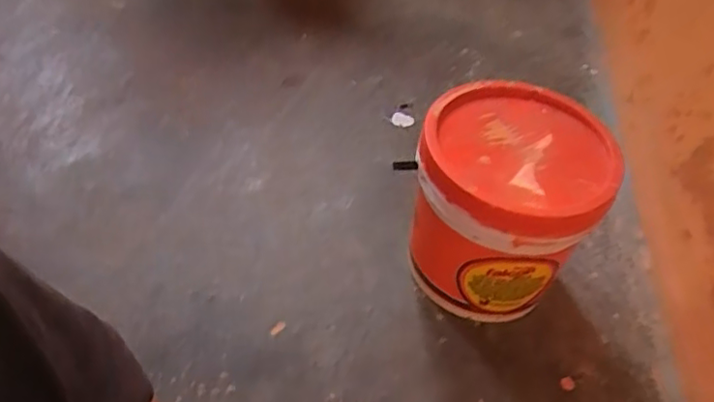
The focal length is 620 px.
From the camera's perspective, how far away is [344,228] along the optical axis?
29.94 inches

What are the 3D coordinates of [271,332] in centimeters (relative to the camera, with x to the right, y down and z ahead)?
(-9.0, 13.9, 65.4)

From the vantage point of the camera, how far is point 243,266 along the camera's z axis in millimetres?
713

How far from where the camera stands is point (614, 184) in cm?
56.7

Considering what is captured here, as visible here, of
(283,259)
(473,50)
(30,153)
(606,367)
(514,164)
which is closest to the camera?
(514,164)

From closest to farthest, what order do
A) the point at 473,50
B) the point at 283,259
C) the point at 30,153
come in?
the point at 283,259 < the point at 30,153 < the point at 473,50

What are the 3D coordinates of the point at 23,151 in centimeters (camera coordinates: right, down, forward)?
(-43.6, -6.5, 81.4)

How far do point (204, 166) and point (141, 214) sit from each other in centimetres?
9.7

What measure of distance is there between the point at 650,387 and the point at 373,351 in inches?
11.41

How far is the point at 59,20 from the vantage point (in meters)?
0.997

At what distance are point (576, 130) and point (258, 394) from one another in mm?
409

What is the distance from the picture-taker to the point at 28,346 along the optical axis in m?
0.253

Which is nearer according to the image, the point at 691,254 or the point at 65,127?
the point at 691,254

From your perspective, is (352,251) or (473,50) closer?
(352,251)

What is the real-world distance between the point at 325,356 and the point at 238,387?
0.093 meters

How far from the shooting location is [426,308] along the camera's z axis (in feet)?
2.265

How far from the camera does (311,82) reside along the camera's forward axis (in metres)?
0.942

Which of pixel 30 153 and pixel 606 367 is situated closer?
pixel 606 367

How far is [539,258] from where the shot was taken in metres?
0.582

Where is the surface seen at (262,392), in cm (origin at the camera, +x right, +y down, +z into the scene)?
(-9.4, 19.1, 62.1)

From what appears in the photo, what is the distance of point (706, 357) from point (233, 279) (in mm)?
498

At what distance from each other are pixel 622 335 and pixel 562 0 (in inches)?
24.80

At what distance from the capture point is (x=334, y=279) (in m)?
0.718
